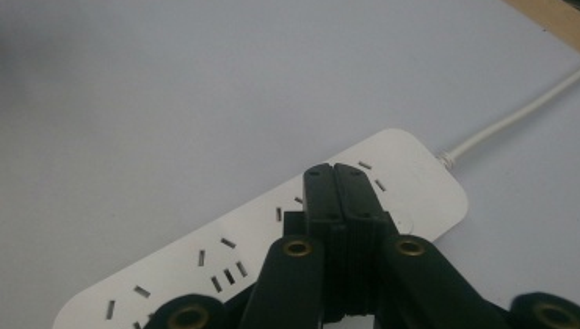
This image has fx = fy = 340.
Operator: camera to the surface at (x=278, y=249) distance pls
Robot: 7.0 centimetres
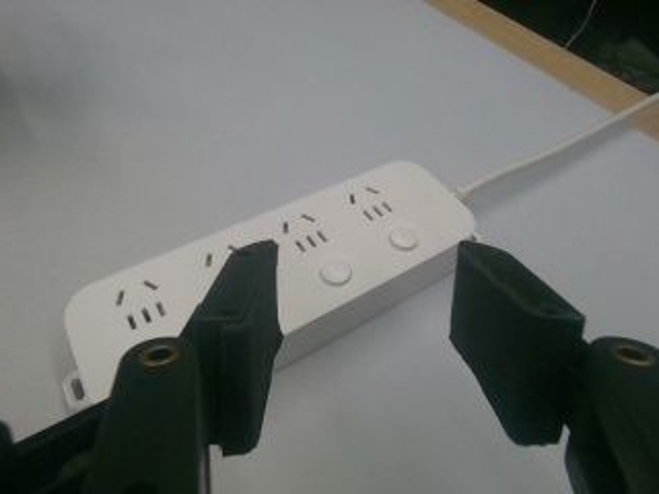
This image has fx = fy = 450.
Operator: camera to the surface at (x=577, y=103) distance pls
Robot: 38.5 centimetres
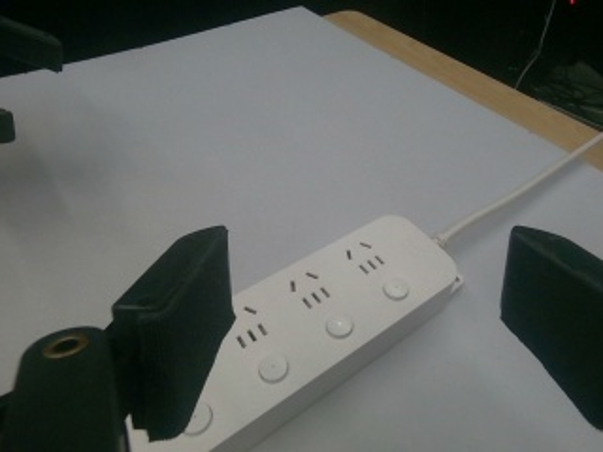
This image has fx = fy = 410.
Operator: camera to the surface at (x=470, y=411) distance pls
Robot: 22.4 centimetres
